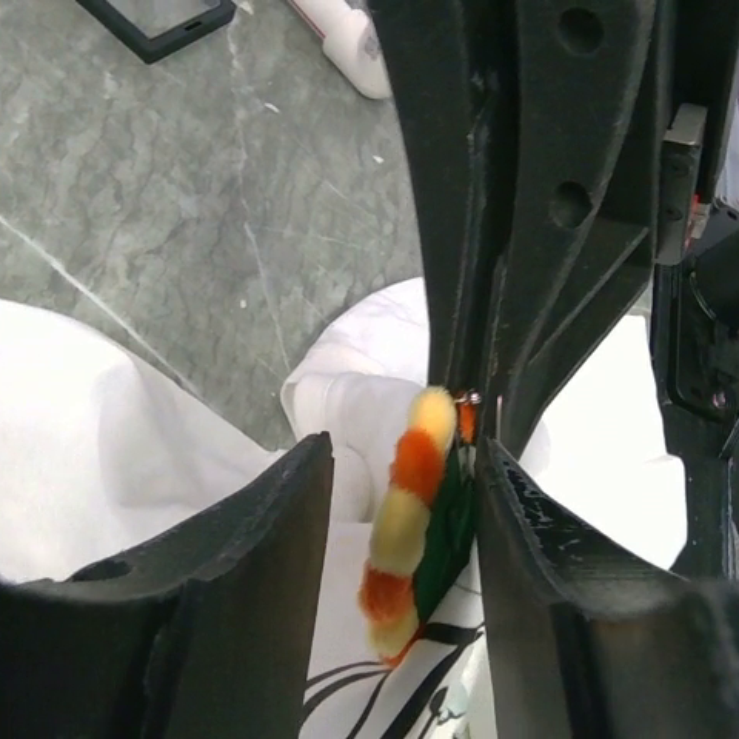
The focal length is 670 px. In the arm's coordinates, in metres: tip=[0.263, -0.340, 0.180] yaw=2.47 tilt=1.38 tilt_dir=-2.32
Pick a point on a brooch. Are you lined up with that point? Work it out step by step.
Brooch: pixel (411, 524)
Spot straight below the gripper: (258, 572)
Gap right in the image: about 0.000 m
Gap up in the image: about -0.018 m (measured parallel to the ground, though from here the point appears above the landing spot)
Image right, in the arm's axes = (cos(yaw), sin(yaw)) = (cos(2.47), sin(2.47)) = (-0.783, 0.622)
Image up, in the arm's axes = (-sin(yaw), cos(yaw)) = (-0.622, -0.783)
Move = gap right * image right + gap up * image up = 0.000 * (-0.783, 0.622) + (-0.018) * (-0.622, -0.783) = (0.011, 0.014) m
Target = tip + move = (0.263, -0.340) + (0.011, 0.014) = (0.274, -0.326) m
Distance to move = sqrt(0.011^2 + 0.014^2) = 0.018 m
Lined up (within 0.02 m)? 0.018 < 0.02, so yes
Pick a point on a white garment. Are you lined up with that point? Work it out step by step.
White garment: pixel (11, 431)
Spot straight below the gripper: (258, 572)
Gap right in the image: about -0.105 m
Gap up in the image: about 0.043 m
Image right, in the arm's axes = (cos(yaw), sin(yaw)) = (cos(2.47), sin(2.47)) = (-0.783, 0.622)
Image up, in the arm's axes = (-sin(yaw), cos(yaw)) = (-0.622, -0.783)
Move = gap right * image right + gap up * image up = -0.105 * (-0.783, 0.622) + 0.043 * (-0.622, -0.783) = (0.055, -0.099) m
Target = tip + move = (0.263, -0.340) + (0.055, -0.099) = (0.318, -0.439) m
Distance to move = sqrt(0.055^2 + (-0.099)^2) = 0.113 m
Lined up (within 0.02 m)? 0.113 >= 0.02, so no
